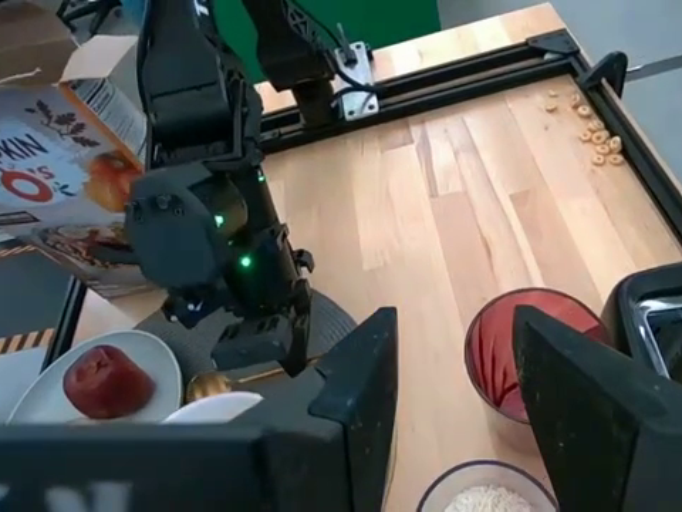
Before grasping, the arm should get the red cup at 488,354 into the image centre. Should the camera yaw right or left?

Right.

If I tell the robot to shift its gripper rightward in the camera frame, will that help it reach the red cup at 488,354?

Yes.

Starting at the middle of the photo, does the path to the red apple at 110,388 head away from or towards the left border?

Towards.

Which way does the red apple at 110,388 travel if it's shoved inward, toward the photo's middle, right or left?

Right.

